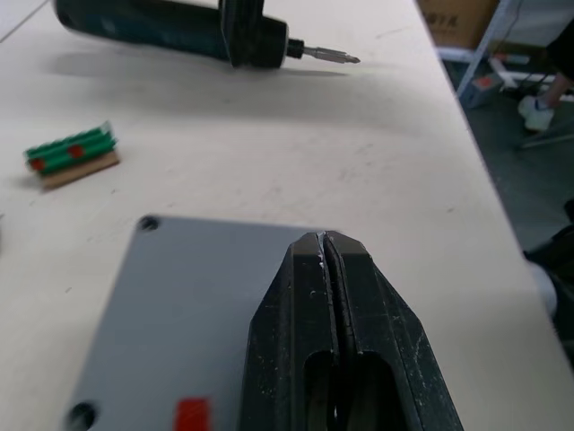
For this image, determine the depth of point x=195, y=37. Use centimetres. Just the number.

25.5

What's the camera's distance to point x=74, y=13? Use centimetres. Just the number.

24.7

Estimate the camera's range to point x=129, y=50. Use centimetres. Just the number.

28.9

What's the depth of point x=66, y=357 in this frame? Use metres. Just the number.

0.141

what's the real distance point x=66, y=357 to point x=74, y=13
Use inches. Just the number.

9.2

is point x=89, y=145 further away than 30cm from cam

Nope

